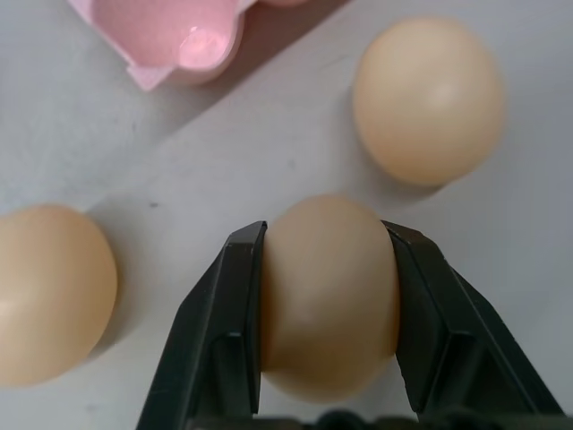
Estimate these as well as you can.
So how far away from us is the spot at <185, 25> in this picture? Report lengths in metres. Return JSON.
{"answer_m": 0.121}
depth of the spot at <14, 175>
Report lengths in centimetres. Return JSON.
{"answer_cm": 12.7}
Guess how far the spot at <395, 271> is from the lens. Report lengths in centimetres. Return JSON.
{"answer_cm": 8.0}
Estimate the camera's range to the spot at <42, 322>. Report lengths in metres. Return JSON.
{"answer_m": 0.086}
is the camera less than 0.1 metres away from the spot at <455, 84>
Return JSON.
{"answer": true}
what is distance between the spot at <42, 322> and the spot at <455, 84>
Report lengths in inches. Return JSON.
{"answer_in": 4.5}
